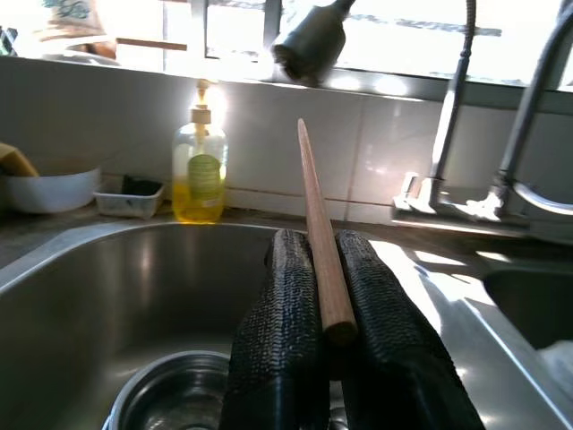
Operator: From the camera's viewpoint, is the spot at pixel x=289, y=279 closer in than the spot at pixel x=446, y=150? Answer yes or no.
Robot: Yes
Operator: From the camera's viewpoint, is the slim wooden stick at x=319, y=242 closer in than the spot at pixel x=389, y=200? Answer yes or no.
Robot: Yes
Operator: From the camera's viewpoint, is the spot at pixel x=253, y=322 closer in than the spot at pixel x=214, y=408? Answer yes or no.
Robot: Yes
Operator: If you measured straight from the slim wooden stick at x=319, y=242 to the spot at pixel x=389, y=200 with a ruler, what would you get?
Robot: Approximately 0.481 m
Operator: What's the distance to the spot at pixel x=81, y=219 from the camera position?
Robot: Approximately 0.465 m
